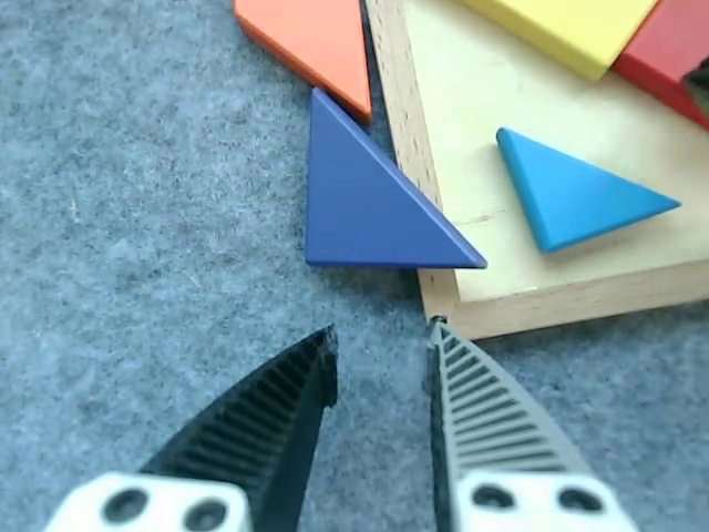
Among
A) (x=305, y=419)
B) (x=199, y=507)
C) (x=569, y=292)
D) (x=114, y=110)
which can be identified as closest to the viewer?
(x=199, y=507)

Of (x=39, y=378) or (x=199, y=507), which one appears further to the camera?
(x=39, y=378)

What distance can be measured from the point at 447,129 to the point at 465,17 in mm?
32

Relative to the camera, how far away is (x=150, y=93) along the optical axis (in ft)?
0.49

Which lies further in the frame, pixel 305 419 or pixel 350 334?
pixel 350 334

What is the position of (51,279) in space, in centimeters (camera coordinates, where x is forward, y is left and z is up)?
(14.5, 8.8, -0.4)

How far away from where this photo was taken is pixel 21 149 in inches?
5.93

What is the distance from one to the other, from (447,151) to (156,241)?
86 mm

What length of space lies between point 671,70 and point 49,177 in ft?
0.56

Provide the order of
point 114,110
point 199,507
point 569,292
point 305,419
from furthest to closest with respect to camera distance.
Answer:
point 114,110 → point 569,292 → point 305,419 → point 199,507

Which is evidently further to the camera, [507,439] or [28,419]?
[28,419]

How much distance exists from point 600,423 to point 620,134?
0.07 m

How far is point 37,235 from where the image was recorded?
5.80 inches

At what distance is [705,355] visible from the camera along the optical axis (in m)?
0.13

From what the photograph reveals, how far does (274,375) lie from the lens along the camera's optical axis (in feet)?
0.35

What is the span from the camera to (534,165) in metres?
0.12

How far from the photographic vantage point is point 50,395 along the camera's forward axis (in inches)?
5.57

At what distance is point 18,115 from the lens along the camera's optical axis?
0.498ft

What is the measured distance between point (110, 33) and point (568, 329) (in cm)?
15.7

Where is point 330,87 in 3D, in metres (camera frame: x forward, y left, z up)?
(0.133, 0.006, 0.048)

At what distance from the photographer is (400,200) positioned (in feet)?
0.39

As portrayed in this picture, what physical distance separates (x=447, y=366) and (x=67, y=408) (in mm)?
108

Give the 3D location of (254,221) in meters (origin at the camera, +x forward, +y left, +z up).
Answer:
(0.141, 0.028, 0.013)
